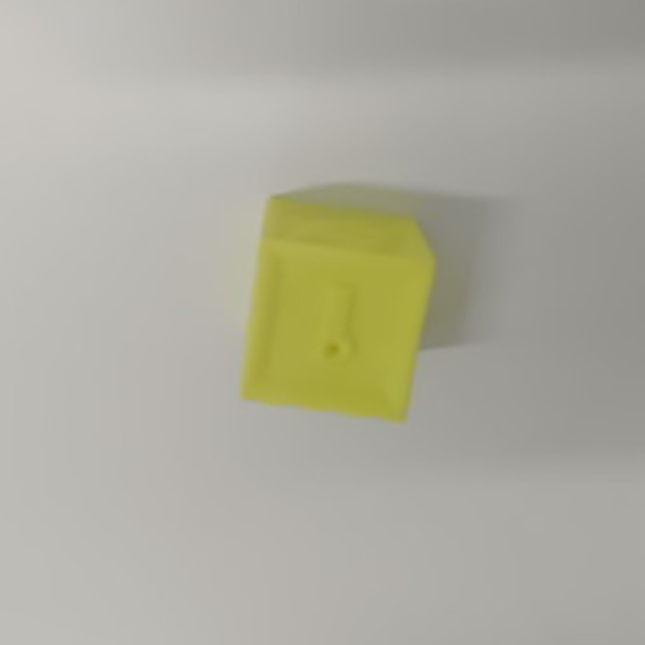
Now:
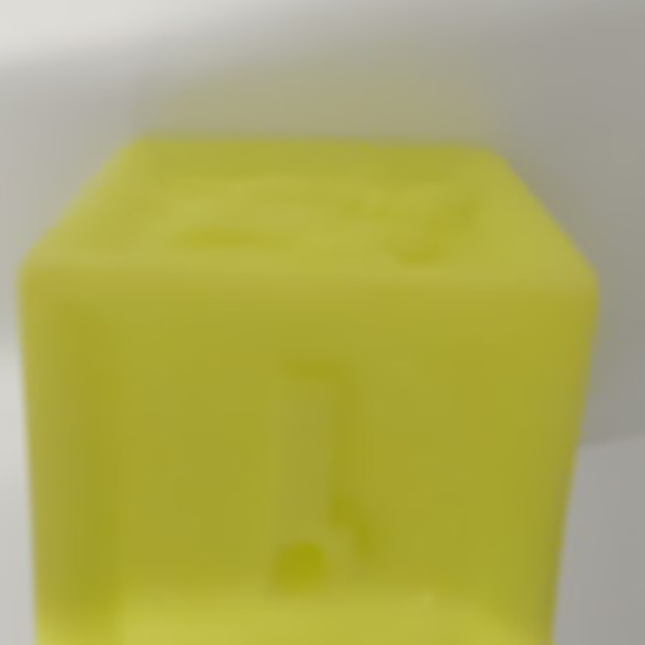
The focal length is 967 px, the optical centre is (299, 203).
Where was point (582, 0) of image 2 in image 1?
[456, 158]
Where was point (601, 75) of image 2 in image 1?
[462, 188]
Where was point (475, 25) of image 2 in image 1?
[414, 163]
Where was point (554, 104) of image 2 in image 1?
[442, 197]
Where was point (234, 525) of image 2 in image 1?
[315, 328]
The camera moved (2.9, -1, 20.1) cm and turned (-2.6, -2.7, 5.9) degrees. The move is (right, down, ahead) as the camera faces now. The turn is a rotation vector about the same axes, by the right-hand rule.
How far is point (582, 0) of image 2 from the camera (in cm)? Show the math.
In image 1: (456, 158)
Lens distortion: small
Corrected for the turn = (456, 158) rotated by (2.6, 2.7, -5.9) degrees = (496, 95)
Parallax in y = 95 - 0 = 95 px
Pixels from centre = 95 - 203 = -108 px
Depth = (focal length * move down - pixels from centre * move ahead) / parallax = (967 * (-1) - (-108) * 20.1) / 95 = (-967 - (-2170.8)) / 95 = 1203.8 / 95 = 12.7 cm
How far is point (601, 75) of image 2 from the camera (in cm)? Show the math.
In image 1: (462, 188)
Lens distortion: small
Corrected for the turn = (462, 188) rotated by (2.6, 2.7, -5.9) degrees = (505, 125)
Parallax in x = 505 - 601 = -96 px
Pixels from centre = 505 - 299 = 206 px
Depth = (focal length * move right - pixels from centre * move ahead) / parallax = (967 * 2.9 - 206 * 20.1) / (-96) = (2804.3 - 4140.6) / (-96) = -1336.3 / (-96) = 13.9 cm
